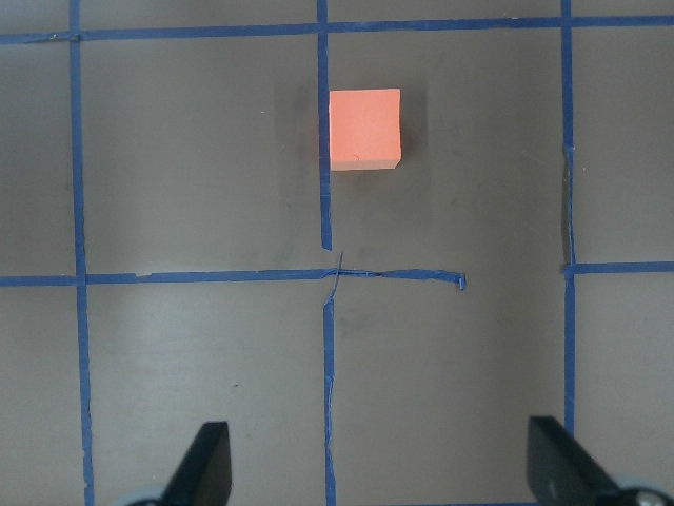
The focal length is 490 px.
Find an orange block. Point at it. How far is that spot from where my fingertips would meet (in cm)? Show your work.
Where the fingertips would meet: at (375, 431), depth ≈ 16.0 cm
Orange block: at (364, 128), depth ≈ 42.0 cm
Forward = object depth - fingertip depth = 42.0 - 16.0 = 26.0 cm
Right of the fingertips ≈ 1.1 cm
Down from the fingertips ≈ -16.7 cm
Total distance = √(forward² + right² + down²) = √(26.0² + 1.1² + (-16.7)²) = 30.9 cm
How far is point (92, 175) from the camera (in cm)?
48.1
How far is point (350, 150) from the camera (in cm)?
42.1
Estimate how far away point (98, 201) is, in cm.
48.2
